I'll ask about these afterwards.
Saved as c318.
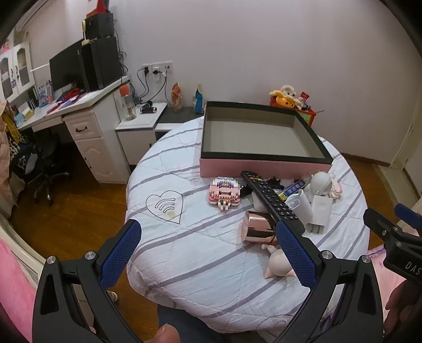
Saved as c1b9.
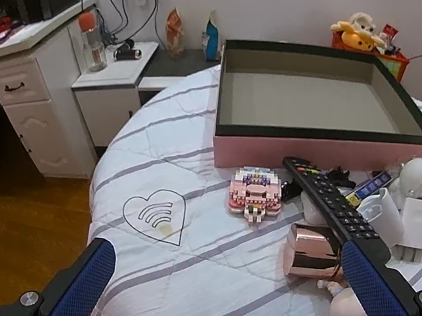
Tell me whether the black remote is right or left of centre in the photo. right
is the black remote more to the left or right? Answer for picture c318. right
